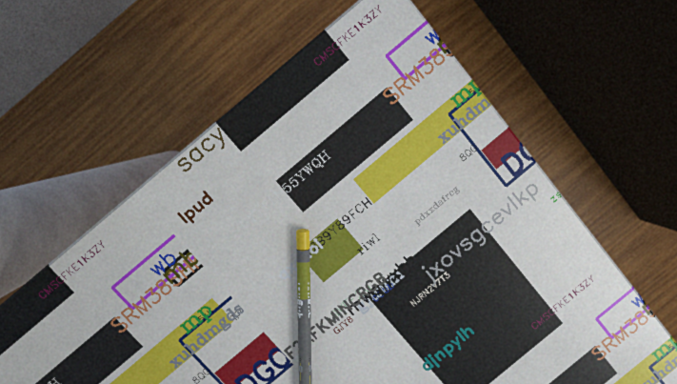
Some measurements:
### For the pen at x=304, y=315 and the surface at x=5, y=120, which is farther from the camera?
The surface at x=5, y=120.

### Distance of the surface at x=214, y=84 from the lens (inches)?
45.4 inches.

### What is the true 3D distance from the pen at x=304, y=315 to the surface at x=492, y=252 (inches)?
5.9 inches.

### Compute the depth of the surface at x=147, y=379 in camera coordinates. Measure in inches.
16.9 inches.

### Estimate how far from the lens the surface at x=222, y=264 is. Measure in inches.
16.6 inches.

